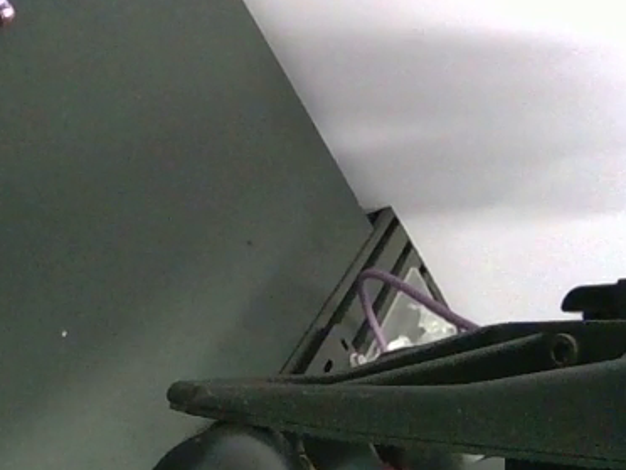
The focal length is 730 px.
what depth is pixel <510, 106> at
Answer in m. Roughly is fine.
Roughly 0.68 metres from the viewpoint.

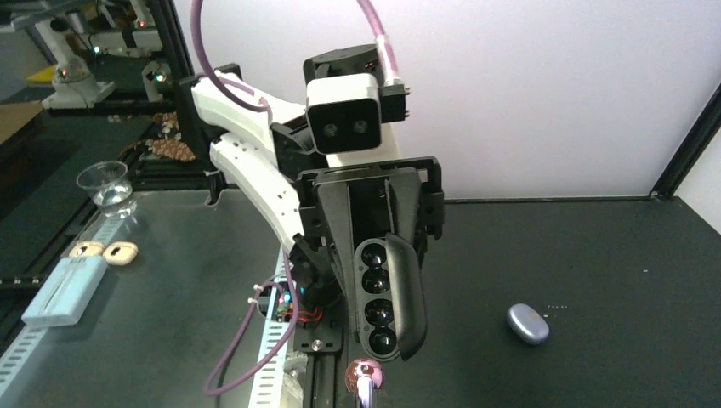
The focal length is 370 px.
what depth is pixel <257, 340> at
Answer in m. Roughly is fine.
Roughly 0.54 metres from the viewpoint.

